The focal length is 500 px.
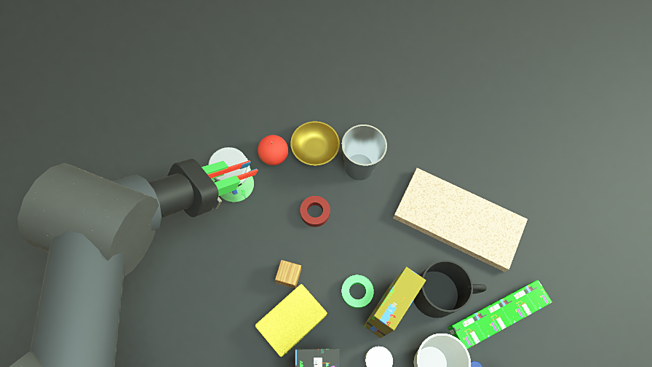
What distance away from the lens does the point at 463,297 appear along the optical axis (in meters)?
0.92

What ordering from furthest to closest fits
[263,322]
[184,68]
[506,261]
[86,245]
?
[184,68]
[506,261]
[263,322]
[86,245]

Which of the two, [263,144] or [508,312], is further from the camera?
[263,144]

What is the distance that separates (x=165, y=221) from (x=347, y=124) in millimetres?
430

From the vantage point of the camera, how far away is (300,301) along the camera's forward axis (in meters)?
0.92

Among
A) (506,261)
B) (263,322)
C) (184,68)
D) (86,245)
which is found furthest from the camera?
(184,68)

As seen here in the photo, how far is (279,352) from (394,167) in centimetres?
44.0

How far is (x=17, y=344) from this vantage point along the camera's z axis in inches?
35.98

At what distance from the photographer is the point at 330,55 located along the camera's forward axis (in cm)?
116.1

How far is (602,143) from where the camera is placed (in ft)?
3.61

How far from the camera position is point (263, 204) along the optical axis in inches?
40.39

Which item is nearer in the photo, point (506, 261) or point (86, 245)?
point (86, 245)

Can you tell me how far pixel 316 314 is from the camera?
914 mm

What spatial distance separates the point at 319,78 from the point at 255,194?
0.31 m

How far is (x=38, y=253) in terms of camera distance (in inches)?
38.37

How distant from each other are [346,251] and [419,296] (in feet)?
0.55

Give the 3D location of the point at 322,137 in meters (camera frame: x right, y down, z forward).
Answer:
(-0.007, -0.099, 1.079)

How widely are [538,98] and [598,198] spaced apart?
0.833 ft

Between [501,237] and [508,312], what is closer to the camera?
[508,312]

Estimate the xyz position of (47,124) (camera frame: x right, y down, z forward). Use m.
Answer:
(-0.594, -0.126, 1.075)

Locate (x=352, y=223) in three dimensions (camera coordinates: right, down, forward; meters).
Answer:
(0.054, 0.080, 1.018)

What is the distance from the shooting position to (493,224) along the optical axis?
1.00m

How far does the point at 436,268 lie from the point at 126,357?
1.942 ft
